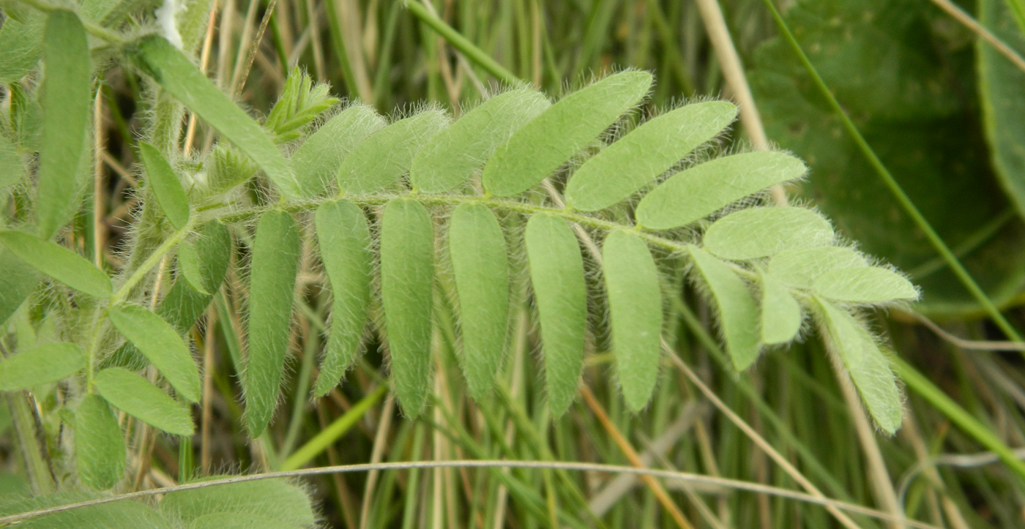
Between the spot at x=622, y=182 and the green leaflet at x=63, y=119, the greater distance from the camera belongs to the spot at x=622, y=182.
The distance separating the green leaflet at x=63, y=119 and the spot at x=389, y=165 is roughly 4.0 cm.
From where the picture was taken, the spot at x=352, y=301 is about 11.0 cm away.
The distance of the spot at x=622, y=182 from the spot at x=878, y=387 is about 3.7 cm.
The spot at x=878, y=387 has a depth from the camera of 10.6 cm.
